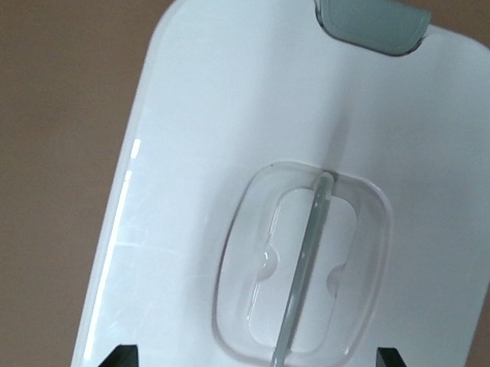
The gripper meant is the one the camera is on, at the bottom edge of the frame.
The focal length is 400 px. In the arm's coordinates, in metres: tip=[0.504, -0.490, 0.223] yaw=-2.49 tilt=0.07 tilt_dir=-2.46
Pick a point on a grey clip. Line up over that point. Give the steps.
Grey clip: at (374, 18)
Where the gripper would land: (258, 296)
Gap right in the picture ≈ 0.070 m
Gap up in the picture ≈ 0.162 m
Picture right, in the arm's axes = (cos(yaw), sin(yaw)) = (cos(-2.49), sin(-2.49)) = (-0.795, -0.606)
Picture up, in the arm's axes = (-sin(yaw), cos(yaw)) = (0.606, -0.795)
Move = gap right · picture right + gap up · picture up = 0.070 · (-0.795, -0.606) + 0.162 · (0.606, -0.795) = (0.043, -0.171) m
New position = tip + move = (0.504, -0.490) + (0.043, -0.171) = (0.547, -0.661) m
Length of the move = √(0.043² + (-0.171)²) = 0.176 m
Lined up to begin with (within 0.02 m)? 0.176 ≥ 0.02, so no
